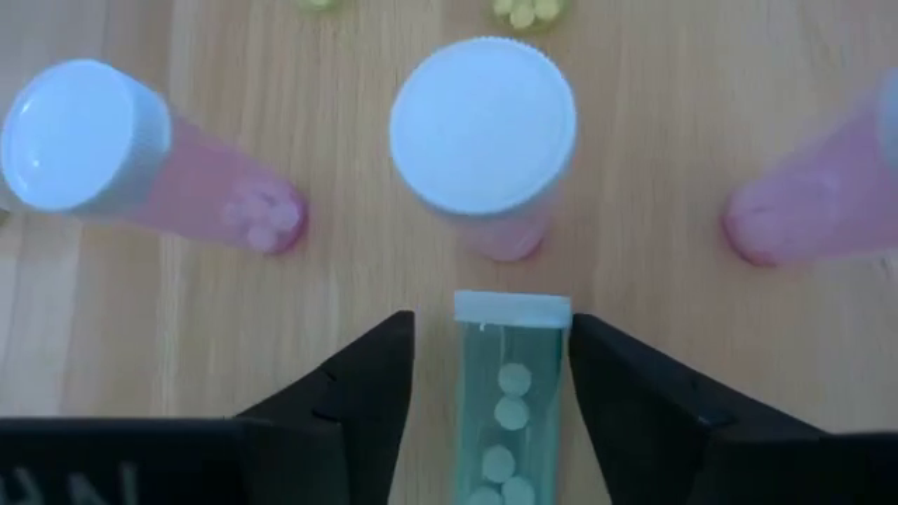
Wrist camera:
If columns are counted from the image's right edge, is the pink bottle at (107, 160)'s column number minus the white cap at (484, 112)'s positive or negative?
Answer:
positive
After turning the image a quarter turn clockwise, would the white cap at (484, 112) sit above or below the pink bottle at (107, 160)?
Answer:
below
